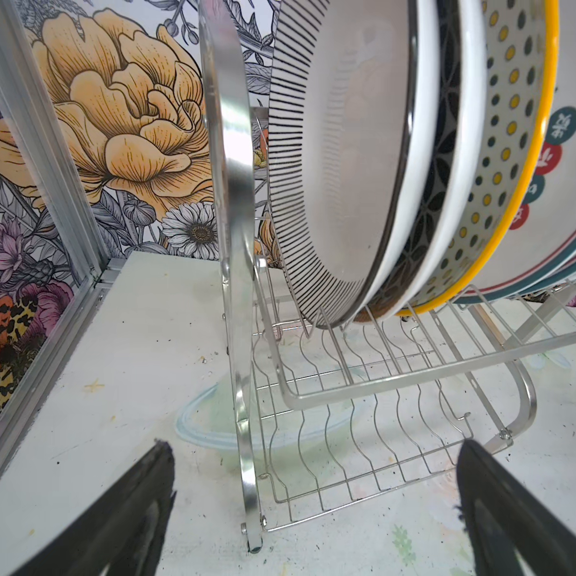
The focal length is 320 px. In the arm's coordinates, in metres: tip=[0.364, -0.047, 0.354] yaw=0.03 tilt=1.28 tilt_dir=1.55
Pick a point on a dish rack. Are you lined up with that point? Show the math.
Dish rack: at (234, 200)
Going straight down, the gripper lands: below the image
Gap right in the image ≈ -0.036 m
Gap up in the image ≈ 0.087 m
Image right, in the arm's axes = (cos(yaw), sin(yaw)) = (cos(0.03), sin(0.03)) = (1.000, 0.030)
Image up, in the arm's axes = (-sin(yaw), cos(yaw)) = (-0.030, 1.000)
Move = gap right * image right + gap up * image up = -0.036 * (1.000, 0.030) + 0.087 * (-0.030, 1.000) = (-0.039, 0.086) m
Goal = tip + move = (0.364, -0.047) + (-0.039, 0.086) = (0.325, 0.039) m
Distance to move = sqrt((-0.039)^2 + 0.086^2) = 0.094 m
Lined up (within 0.02 m)? 0.094 >= 0.02, so no
